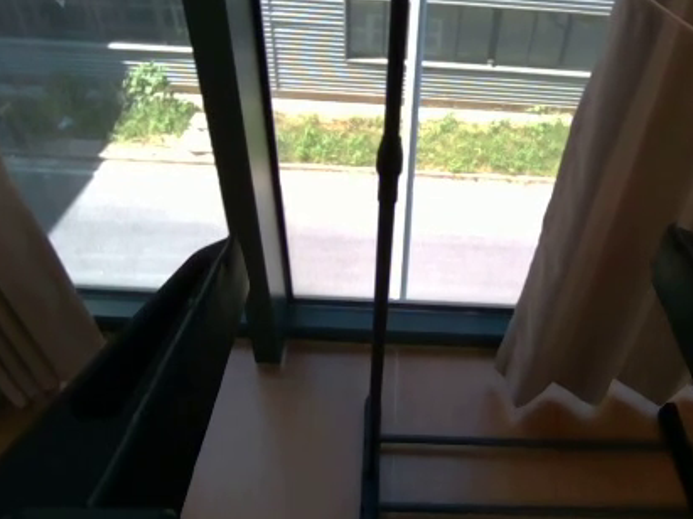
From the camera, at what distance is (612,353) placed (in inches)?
46.97

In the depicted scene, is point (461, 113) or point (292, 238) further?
point (292, 238)

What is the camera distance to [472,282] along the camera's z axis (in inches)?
57.34

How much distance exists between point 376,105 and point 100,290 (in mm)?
941

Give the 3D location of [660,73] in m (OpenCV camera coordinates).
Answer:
(0.465, -0.278, 0.774)

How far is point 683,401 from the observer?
1.348 m

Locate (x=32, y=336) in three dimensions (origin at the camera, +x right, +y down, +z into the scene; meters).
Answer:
(-0.670, 0.167, 1.258)

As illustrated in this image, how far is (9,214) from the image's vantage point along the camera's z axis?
3.646 ft

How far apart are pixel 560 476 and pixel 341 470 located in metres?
0.512

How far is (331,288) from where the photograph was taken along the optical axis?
5.013ft

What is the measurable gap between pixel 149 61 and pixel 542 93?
790mm

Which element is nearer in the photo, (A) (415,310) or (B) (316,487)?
(B) (316,487)

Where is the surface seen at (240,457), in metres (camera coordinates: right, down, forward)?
(-0.242, 0.457, 1.288)

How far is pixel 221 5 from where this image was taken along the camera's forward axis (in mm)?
858

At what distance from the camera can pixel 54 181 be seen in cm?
137.5

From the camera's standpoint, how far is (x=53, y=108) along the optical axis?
1244 mm

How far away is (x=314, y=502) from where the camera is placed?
1.200 m

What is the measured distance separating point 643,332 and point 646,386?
184 mm

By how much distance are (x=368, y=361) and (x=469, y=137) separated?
655 millimetres

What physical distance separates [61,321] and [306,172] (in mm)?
635

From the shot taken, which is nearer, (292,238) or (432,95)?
(432,95)
